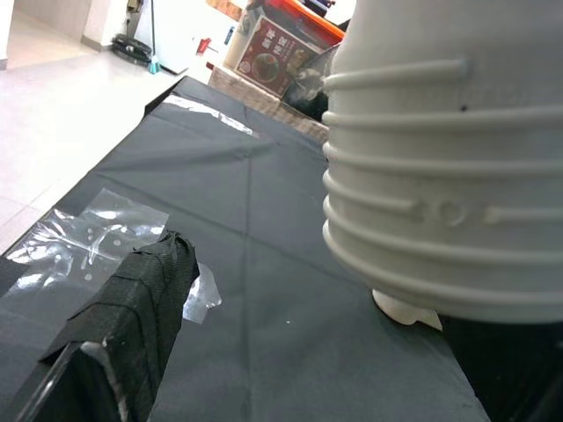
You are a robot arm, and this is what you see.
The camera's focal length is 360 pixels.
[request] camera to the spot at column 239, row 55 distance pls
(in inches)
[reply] 48.1 in
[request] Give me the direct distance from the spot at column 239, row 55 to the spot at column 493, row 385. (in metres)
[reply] 1.297 m
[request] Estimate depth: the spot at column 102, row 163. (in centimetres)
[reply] 34.3 cm
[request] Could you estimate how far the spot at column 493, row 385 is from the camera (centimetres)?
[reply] 7.0 cm
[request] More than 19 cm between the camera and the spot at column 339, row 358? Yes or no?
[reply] Yes
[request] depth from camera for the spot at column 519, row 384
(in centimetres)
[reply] 6.4 cm
